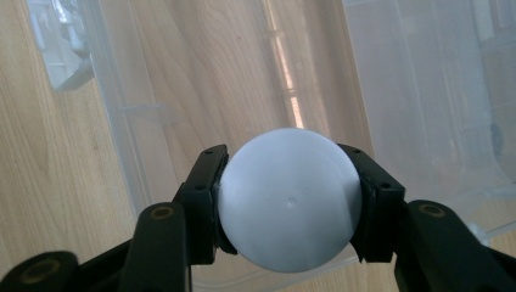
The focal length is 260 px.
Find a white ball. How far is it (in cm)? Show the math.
Position in the image: (291, 194)
Edge pixels: (218, 200), (360, 200)
Size in the image = 360 - 218 = 142 px
Physical size ~ 4.3 cm
Distance from the camera = focal length * physical size / size in the image = 260 * 4.3 / 142 = 7.9 cm
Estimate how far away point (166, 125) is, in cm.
21.3
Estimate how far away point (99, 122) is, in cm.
20.3
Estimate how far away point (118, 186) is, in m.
0.207
